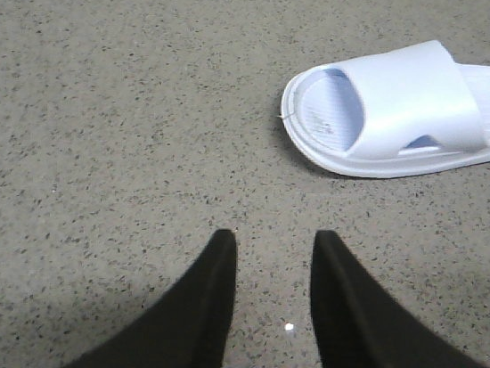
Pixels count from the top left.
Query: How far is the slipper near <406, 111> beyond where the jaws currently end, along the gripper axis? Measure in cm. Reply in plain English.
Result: Around 16.9 cm forward.
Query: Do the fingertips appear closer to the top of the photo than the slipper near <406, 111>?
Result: No.
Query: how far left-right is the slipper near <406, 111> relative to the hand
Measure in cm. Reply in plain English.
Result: 8.5 cm right, approximately.
